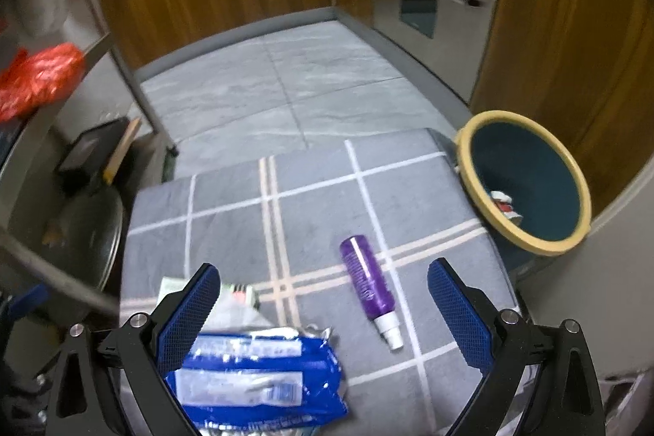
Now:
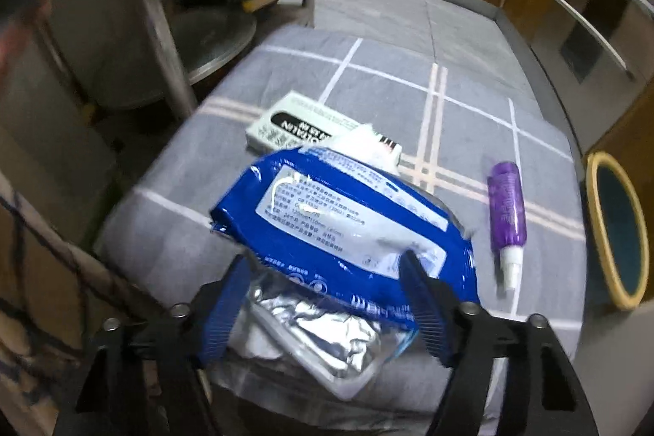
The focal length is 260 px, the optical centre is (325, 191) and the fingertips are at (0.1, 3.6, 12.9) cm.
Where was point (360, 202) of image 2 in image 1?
[225, 371]
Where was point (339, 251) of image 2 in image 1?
[232, 402]
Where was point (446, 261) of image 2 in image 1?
[303, 379]
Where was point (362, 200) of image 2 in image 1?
[226, 368]
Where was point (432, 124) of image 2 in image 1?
[275, 235]
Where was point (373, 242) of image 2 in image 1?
[245, 393]
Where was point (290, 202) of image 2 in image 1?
[191, 389]
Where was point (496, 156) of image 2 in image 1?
[347, 225]
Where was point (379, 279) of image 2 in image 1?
[265, 406]
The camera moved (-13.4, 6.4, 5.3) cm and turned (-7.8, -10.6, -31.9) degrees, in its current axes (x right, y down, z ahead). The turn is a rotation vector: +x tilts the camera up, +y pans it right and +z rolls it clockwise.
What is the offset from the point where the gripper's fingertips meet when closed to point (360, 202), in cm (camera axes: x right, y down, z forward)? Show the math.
In image 1: (225, 371)
Lens distortion: too large to triangulate
Estimated depth ≈ 15.2 cm
Right of the camera = (x - centre x) * depth / focal length = (360 - 325) * 15.2 / 260 = 2.0 cm
Down from the camera = (y - centre y) * depth / focal length = (202 - 191) * 15.2 / 260 = 0.6 cm
From the fingertips = (right, down, depth) - fingertips = (2.0, 0.6, 15.2) - (0.1, 3.6, 12.9) = (1.9, -3.0, 2.3) cm
Between the fingers? no
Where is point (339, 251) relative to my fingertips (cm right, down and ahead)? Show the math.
In image 1: (232, 402)
Lens distortion: too large to triangulate
Estimated depth ≈ 14.1 cm
Right of the camera = (x - centre x) * depth / focal length = (339 - 325) * 14.1 / 260 = 0.8 cm
Down from the camera = (y - centre y) * depth / focal length = (251 - 191) * 14.1 / 260 = 3.3 cm
From the fingertips = (right, down, depth) - fingertips = (0.8, 3.3, 14.1) - (0.1, 3.6, 12.9) = (0.7, -0.3, 1.2) cm
Between the fingers? maybe
